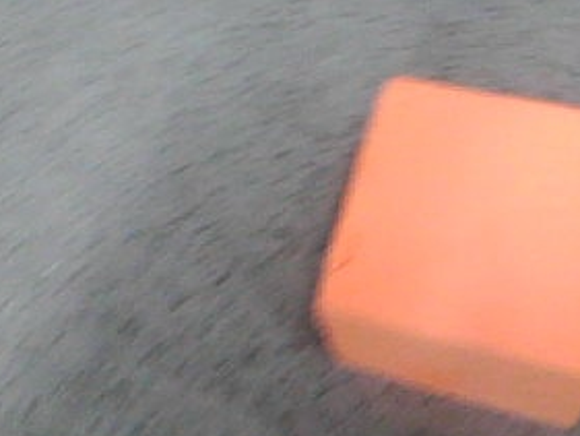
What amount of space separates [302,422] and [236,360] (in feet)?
0.08

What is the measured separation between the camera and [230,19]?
331mm

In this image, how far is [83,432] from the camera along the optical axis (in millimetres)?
290

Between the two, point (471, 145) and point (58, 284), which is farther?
point (58, 284)

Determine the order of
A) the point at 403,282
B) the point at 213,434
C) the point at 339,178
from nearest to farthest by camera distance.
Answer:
the point at 403,282
the point at 213,434
the point at 339,178

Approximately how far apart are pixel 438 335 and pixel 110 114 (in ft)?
0.49

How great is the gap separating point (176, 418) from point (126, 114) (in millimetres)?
100

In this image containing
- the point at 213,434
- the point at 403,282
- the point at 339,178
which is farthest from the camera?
the point at 339,178

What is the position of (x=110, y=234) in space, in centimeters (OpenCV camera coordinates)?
(-5.5, 0.5, 31.1)

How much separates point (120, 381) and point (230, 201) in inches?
2.43

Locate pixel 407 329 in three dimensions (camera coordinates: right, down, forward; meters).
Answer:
(0.025, 0.024, 0.223)

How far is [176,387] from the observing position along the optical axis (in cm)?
29.0

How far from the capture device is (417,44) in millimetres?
315

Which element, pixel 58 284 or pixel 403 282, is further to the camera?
pixel 58 284

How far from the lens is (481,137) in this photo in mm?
236

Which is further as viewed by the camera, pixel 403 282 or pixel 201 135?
pixel 201 135

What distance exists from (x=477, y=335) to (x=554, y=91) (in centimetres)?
11.0

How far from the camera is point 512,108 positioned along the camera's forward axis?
0.780ft

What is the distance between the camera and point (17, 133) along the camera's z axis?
33.0 centimetres

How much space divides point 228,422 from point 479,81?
0.411 ft

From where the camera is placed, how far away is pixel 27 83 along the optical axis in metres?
0.34

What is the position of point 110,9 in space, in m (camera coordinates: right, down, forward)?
(-0.062, -0.072, 0.342)

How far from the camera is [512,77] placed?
1.003 feet
